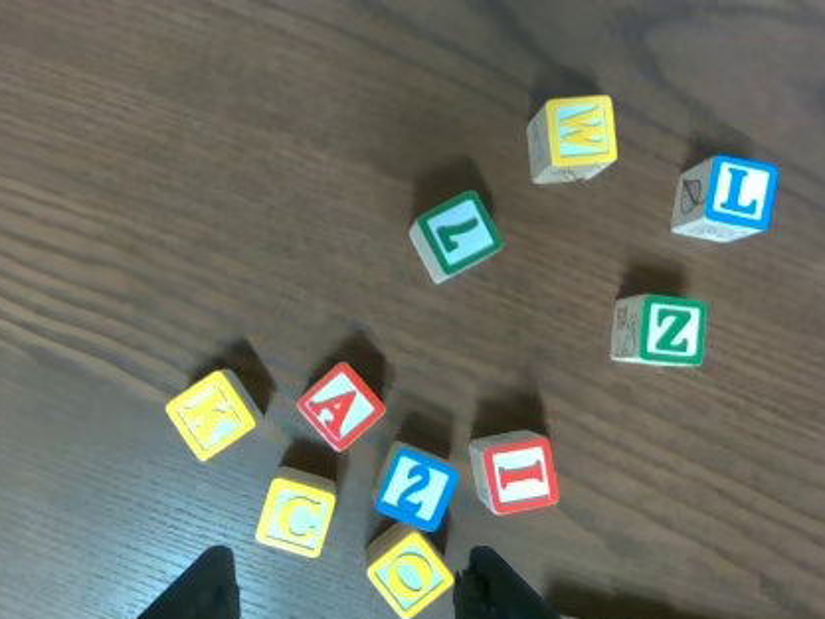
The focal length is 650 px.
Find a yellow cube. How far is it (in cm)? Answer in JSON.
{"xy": [410, 574], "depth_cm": 28.5}
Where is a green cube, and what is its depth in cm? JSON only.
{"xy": [661, 323], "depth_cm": 28.7}
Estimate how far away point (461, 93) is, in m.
0.317
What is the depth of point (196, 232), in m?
0.314
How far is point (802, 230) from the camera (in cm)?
31.9
